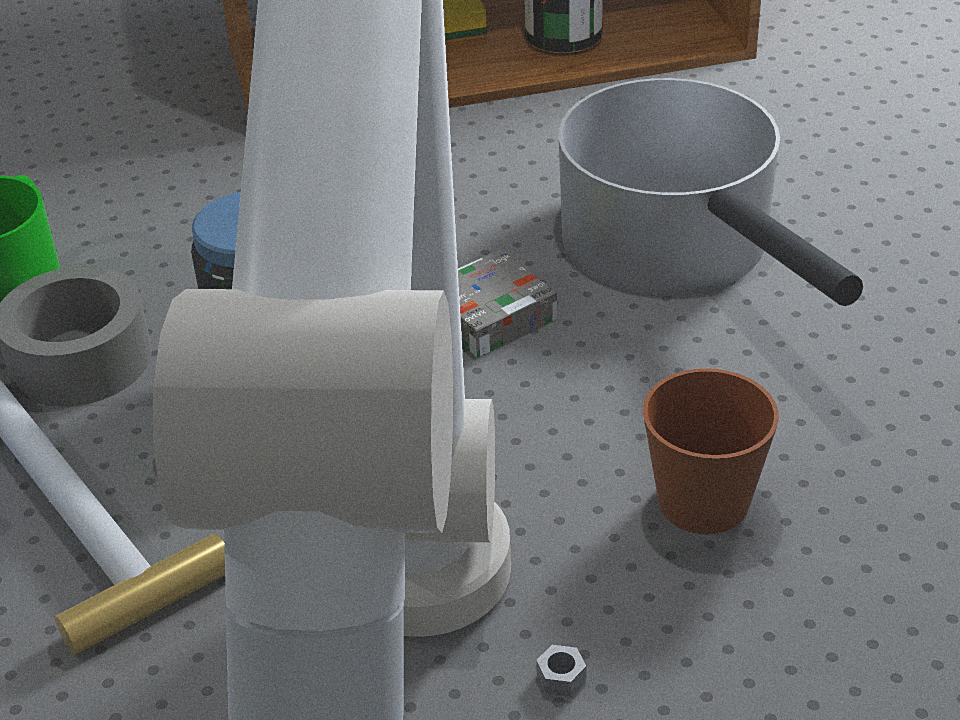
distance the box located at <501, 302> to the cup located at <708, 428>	206 mm
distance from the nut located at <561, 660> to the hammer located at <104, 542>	300 mm
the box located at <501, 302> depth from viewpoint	1168 mm
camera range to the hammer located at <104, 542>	995 mm
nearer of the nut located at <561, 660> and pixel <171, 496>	pixel <171, 496>
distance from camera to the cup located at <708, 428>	1039 mm
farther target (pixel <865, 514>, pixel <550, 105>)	pixel <550, 105>
